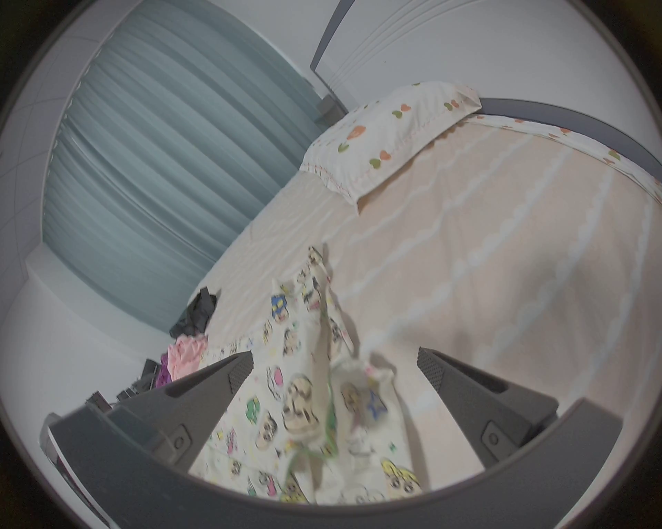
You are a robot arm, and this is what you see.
Measured from the camera, is point 302,183 farther than point 449,359?
yes
Tell me the distance from the viewpoint to point 337,155.
about 34.7 cm
what is distance of point 439,198 to the camera
about 21.7 cm
How much distance lies between point 347,259 and point 259,324, point to point?
about 21.8 cm
quick check: point 259,324 or point 347,259 closer to cam?
point 347,259
Please compute the straight-line distance between point 449,359 and point 238,150.
about 154.2 cm
Along the viewing direction, how far away is point 238,150?
about 108.6 cm
